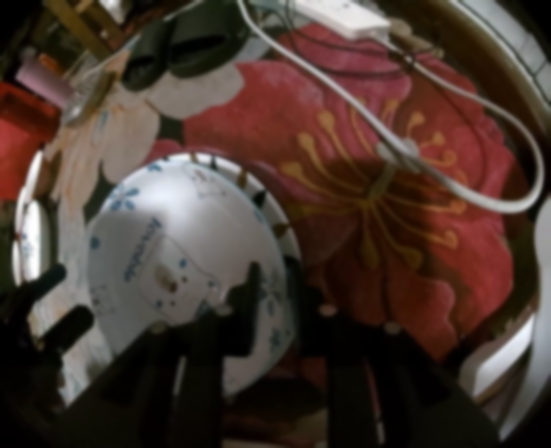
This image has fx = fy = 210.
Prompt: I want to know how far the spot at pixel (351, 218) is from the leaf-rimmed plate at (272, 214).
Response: 2.6 inches

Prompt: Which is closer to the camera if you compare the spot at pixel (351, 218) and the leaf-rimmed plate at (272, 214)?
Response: the leaf-rimmed plate at (272, 214)

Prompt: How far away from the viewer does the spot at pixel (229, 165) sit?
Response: 5.7 inches

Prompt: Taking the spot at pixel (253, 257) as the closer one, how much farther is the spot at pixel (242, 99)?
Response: 2.3 inches

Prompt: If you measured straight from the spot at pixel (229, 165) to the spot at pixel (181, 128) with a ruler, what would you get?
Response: 4.2 inches

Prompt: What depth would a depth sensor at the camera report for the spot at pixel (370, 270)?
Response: 5.9 inches

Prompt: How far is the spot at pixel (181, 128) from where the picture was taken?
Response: 7.9 inches

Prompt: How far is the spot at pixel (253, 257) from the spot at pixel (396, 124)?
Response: 7.2 inches

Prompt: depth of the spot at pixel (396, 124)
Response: 6.6 inches

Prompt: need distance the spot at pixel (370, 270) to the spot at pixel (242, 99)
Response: 8.0 inches

